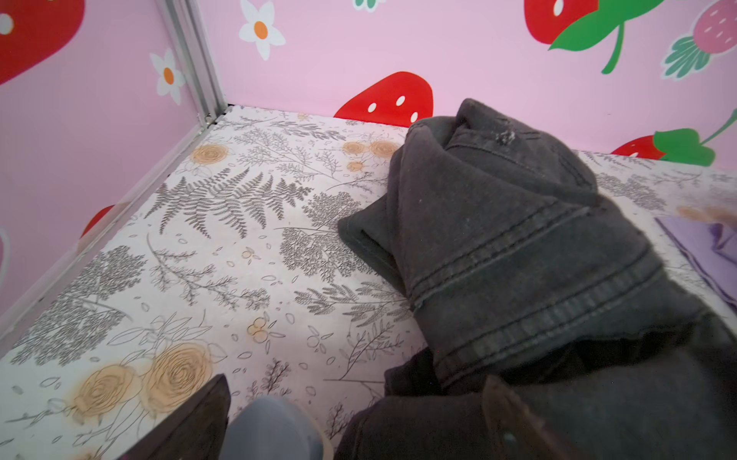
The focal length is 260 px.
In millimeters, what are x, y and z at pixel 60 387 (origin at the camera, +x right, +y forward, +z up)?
(-181, 155, -83)

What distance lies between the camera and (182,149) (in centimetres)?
33.1

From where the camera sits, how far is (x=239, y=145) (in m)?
0.33

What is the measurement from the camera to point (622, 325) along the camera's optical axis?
0.327 ft

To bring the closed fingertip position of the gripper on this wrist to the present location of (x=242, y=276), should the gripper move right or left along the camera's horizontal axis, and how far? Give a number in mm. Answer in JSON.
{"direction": "left", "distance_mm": 93}

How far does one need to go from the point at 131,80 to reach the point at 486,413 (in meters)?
0.45

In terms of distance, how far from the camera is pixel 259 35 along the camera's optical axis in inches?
12.99

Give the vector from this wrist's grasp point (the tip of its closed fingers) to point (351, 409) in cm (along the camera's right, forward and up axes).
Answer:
(-0.3, 6.1, -4.4)

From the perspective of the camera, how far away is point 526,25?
0.30 metres

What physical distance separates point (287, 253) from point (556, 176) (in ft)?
0.67

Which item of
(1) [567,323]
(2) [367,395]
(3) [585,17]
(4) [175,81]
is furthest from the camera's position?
(4) [175,81]

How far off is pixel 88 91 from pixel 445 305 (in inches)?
15.45

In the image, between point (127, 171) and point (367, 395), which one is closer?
point (367, 395)

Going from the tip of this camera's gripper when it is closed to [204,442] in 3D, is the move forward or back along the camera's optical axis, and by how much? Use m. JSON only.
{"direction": "back", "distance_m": 0.018}

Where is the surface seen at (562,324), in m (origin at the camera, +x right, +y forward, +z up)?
(0.081, 0.103, -0.031)

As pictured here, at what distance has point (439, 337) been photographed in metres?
0.13

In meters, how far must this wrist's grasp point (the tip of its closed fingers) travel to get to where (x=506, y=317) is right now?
0.07

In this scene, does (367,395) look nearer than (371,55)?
Yes

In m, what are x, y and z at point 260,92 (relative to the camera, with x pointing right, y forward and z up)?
(-0.145, 0.377, 0.202)

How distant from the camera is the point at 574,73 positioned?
13.02 inches

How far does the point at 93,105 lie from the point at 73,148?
0.05 meters

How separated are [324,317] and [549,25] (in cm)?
39.8

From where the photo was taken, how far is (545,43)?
0.31 m

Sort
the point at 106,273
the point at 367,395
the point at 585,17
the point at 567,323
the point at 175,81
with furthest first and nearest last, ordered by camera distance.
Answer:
the point at 175,81 > the point at 585,17 > the point at 106,273 > the point at 367,395 > the point at 567,323

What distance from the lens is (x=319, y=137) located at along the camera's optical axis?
0.35 metres

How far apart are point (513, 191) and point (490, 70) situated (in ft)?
0.99

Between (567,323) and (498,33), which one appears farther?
(498,33)
